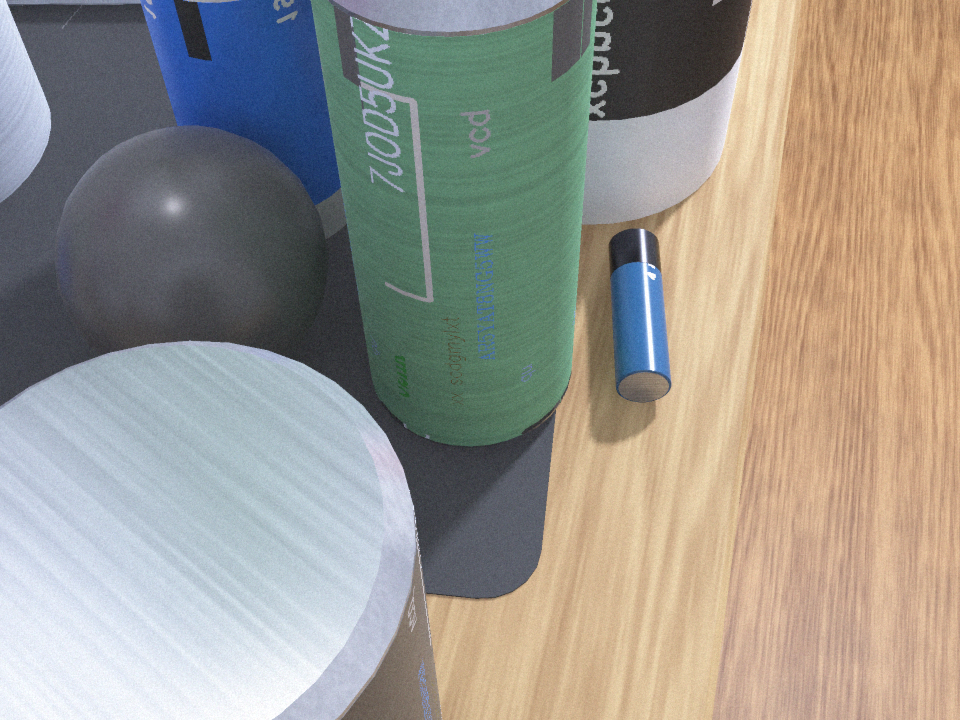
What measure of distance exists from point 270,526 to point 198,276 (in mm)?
115

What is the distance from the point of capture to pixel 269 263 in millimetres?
268

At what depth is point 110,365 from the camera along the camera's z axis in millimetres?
176

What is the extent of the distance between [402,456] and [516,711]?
0.07 m

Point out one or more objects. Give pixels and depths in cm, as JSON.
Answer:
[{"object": "battery", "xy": [638, 316], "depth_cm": 30.3}]

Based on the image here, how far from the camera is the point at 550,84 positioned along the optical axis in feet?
0.68

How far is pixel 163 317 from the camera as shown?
262 millimetres

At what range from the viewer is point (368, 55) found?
200 millimetres

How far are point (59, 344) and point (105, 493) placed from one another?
17.1 cm

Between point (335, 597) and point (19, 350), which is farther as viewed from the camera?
point (19, 350)

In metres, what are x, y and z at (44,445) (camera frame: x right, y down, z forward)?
(-0.063, 0.012, 0.167)

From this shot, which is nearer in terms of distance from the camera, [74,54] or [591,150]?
[591,150]

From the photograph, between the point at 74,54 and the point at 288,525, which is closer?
the point at 288,525

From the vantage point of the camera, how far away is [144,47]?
1.305 ft

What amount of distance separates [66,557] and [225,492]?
0.02 meters

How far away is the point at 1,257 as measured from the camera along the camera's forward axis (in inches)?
13.36

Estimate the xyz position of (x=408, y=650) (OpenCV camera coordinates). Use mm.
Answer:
(-10, 41, 164)

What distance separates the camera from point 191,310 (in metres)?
0.26
